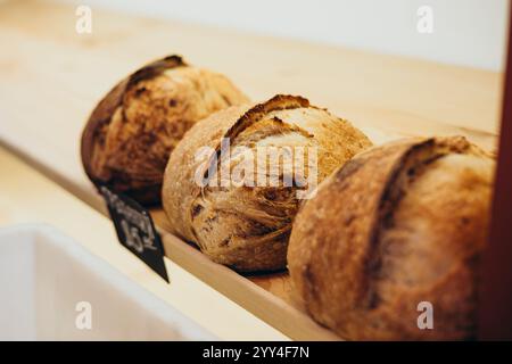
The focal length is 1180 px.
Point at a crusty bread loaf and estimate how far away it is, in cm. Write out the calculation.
Position in the image: (255, 207)
Edges: (187, 239), (325, 112)
Span in pixels = √((325 − 187)² + (239 − 112)²) = 188 px
Real span ≈ 16.8 cm
Depth = focal length × real span / span in pixels = 1180 × 16.8 / 188 = 105.4 cm
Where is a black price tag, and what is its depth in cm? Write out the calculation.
Position in the image: (135, 229)
Edges: (104, 184), (167, 281)
Span in pixels = √((167 − 104)² + (281 − 184)²) = 116 px
Real span ≈ 11.4 cm
Depth = focal length × real span / span in pixels = 1180 × 11.4 / 116 = 116.0 cm
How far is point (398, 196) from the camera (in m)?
0.856
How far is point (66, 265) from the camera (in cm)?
105.8
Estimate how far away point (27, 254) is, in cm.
110.6
